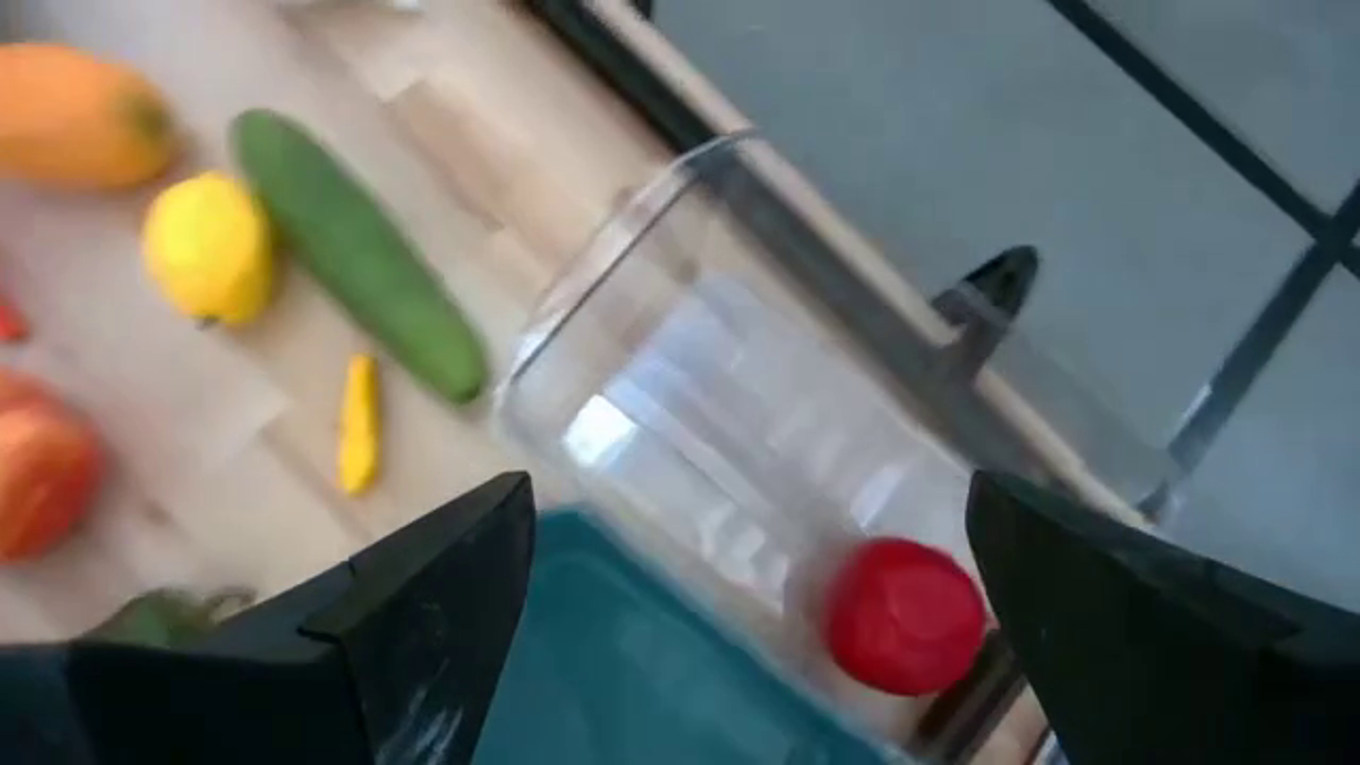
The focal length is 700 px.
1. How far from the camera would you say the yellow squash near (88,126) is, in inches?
11.5
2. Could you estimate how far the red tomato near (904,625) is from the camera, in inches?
11.2
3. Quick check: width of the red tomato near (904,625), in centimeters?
6.5
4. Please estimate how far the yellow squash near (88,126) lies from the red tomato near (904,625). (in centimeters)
40.1
